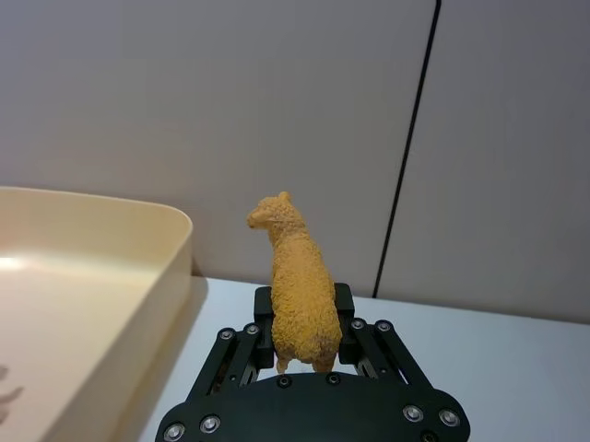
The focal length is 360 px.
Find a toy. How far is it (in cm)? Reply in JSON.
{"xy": [306, 326], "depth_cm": 14.9}
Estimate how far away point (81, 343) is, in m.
0.305
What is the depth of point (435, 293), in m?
0.365
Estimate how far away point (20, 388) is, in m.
0.268
